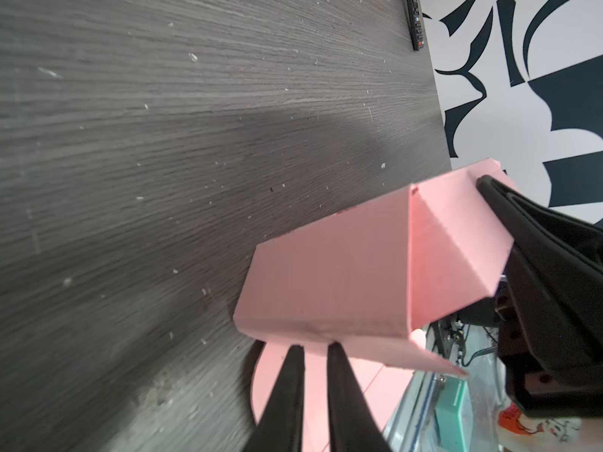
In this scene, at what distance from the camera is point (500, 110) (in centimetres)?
53.8

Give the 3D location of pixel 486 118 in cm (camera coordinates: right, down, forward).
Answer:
(42.7, -23.3, 55.7)

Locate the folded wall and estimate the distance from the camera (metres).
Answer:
(335, 281), 0.093 metres

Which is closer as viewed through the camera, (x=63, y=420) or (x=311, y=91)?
(x=63, y=420)

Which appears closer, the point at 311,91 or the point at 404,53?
the point at 311,91

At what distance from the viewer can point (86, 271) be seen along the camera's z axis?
0.316ft

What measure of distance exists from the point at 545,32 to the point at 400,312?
0.705 metres

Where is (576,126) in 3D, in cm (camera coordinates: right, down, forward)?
(54.7, -18.4, 47.2)

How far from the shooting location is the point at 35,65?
9.0 centimetres

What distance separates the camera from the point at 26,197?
0.284 ft

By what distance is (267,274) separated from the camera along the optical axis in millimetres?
131

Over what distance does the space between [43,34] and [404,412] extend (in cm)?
37.5

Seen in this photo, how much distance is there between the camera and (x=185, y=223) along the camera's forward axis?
124 mm

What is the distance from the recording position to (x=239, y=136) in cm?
14.9

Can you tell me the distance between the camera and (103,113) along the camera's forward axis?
0.103m

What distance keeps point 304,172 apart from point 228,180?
0.067 meters

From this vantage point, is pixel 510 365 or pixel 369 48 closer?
pixel 510 365
